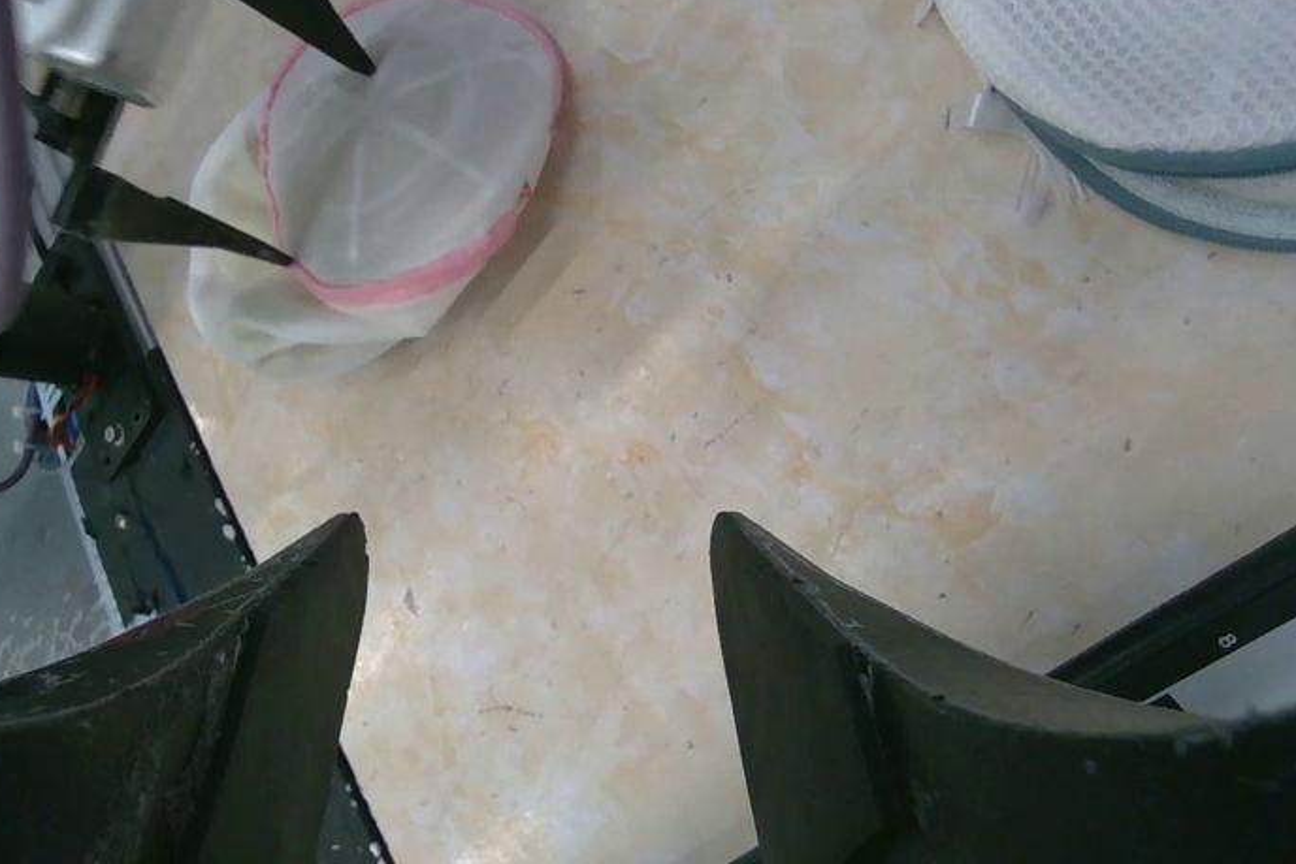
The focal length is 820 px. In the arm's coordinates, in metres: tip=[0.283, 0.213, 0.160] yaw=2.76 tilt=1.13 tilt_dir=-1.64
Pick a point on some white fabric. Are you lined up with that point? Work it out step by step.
White fabric: at (1166, 55)
Where the gripper would land if it went straight down: (792, 541)
Gap right in the image ≈ 0.111 m
Gap up in the image ≈ 0.117 m
Image right, in the arm's axes = (cos(yaw), sin(yaw)) = (cos(2.76), sin(2.76)) = (-0.928, 0.372)
Image up, in the arm's axes = (-sin(yaw), cos(yaw)) = (-0.372, -0.928)
Move = gap right * image right + gap up * image up = 0.111 * (-0.928, 0.372) + 0.117 * (-0.372, -0.928) = (-0.147, -0.067) m
Target = tip + move = (0.283, 0.213) + (-0.147, -0.067) = (0.136, 0.146) m
Length of the move = sqrt((-0.147)^2 + (-0.067)^2) = 0.162 m
Lined up (within 0.02 m)? 0.162 >= 0.02, so no
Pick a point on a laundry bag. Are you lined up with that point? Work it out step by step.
Laundry bag: at (373, 172)
Where the gripper would land if it went straight down: (792, 541)
Gap right in the image ≈ -0.155 m
Gap up in the image ≈ 0.153 m
Image right, in the arm's axes = (cos(yaw), sin(yaw)) = (cos(2.76), sin(2.76)) = (-0.928, 0.372)
Image up, in the arm's axes = (-sin(yaw), cos(yaw)) = (-0.372, -0.928)
Move = gap right * image right + gap up * image up = -0.155 * (-0.928, 0.372) + 0.153 * (-0.372, -0.928) = (0.087, -0.200) m
Target = tip + move = (0.283, 0.213) + (0.087, -0.200) = (0.370, 0.013) m
Length of the move = sqrt(0.087^2 + (-0.200)^2) = 0.218 m
Lined up (within 0.02 m)? 0.218 >= 0.02, so no
